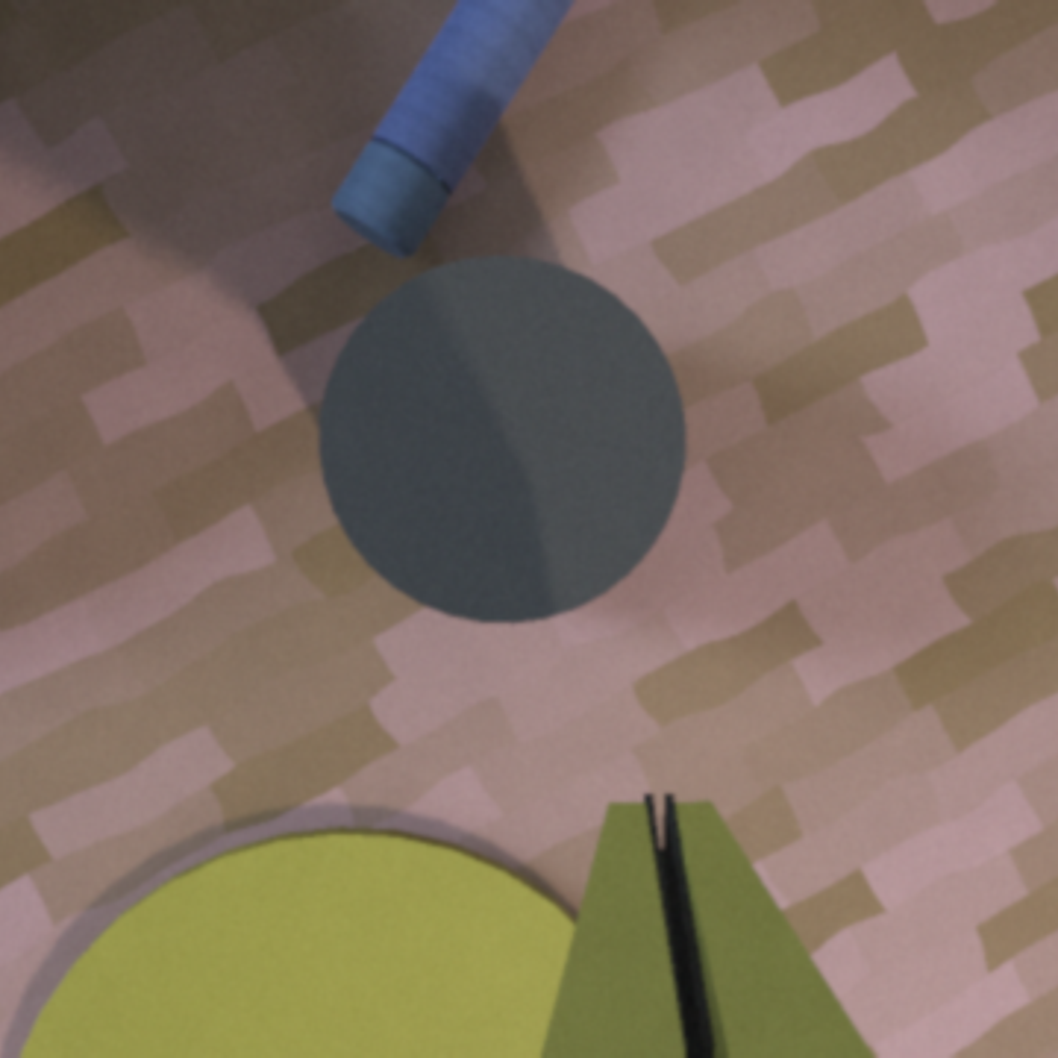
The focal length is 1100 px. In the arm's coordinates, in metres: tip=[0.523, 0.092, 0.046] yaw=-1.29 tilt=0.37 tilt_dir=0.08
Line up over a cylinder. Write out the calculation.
Cylinder: at (501, 439)
Spot straight below the gripper: (587, 728)
Offset right in the picture ≈ -0.015 m
Offset up in the picture ≈ 0.043 m
Picture right, in the arm's axes = (cos(yaw), sin(yaw)) = (cos(-1.29), sin(-1.29)) = (0.277, -0.961)
Picture up, in the arm's axes = (-sin(yaw), cos(yaw)) = (0.961, 0.277)
Move = offset right · picture right + offset up · picture up = -0.015 · (0.277, -0.961) + 0.043 · (0.961, 0.277) = (0.037, 0.026) m
Target = tip + move = (0.523, 0.092) + (0.037, 0.026) = (0.560, 0.118) m
Length of the move = √(0.037² + 0.026²) = 0.045 m
Lined up before moving (within 0.02 m)? 0.045 ≥ 0.02, so no
